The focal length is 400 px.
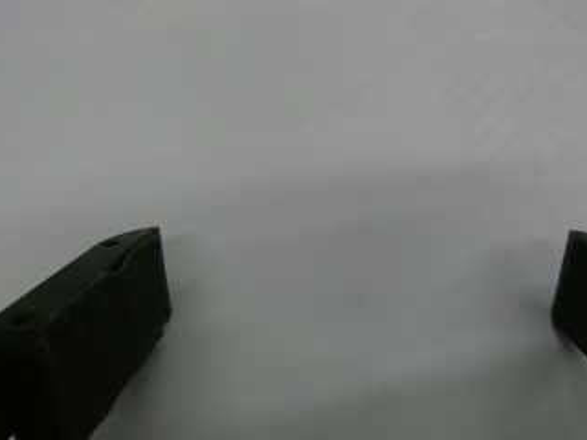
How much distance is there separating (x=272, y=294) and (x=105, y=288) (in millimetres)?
49

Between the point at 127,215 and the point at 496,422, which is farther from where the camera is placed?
the point at 127,215

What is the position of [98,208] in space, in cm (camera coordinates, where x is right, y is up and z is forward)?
(-5.9, 0.4, 12.6)

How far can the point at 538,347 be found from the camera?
0.099 m

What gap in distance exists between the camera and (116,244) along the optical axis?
8.2 centimetres

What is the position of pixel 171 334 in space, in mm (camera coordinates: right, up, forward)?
(-32, -30, 108)

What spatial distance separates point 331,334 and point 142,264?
0.051 metres

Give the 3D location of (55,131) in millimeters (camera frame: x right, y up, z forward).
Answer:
(-80, 30, 140)

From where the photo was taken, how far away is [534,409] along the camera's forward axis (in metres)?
0.093

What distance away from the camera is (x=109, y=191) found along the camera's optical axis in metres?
0.128

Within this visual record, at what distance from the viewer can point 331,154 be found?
0.129 m

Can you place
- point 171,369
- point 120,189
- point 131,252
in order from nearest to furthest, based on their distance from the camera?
1. point 131,252
2. point 171,369
3. point 120,189

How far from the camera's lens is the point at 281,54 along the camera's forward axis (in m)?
0.149

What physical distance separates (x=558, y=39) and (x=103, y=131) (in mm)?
170

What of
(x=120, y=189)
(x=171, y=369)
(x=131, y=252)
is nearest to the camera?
(x=131, y=252)

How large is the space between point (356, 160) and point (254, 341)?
0.208 feet

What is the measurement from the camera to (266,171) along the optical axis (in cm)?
12.8

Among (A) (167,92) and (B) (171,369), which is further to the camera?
(A) (167,92)

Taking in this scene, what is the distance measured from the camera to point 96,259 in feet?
0.248

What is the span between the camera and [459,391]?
0.316 ft

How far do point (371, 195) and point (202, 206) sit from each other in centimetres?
5.2

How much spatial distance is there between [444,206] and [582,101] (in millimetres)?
67

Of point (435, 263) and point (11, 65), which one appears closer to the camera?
point (435, 263)
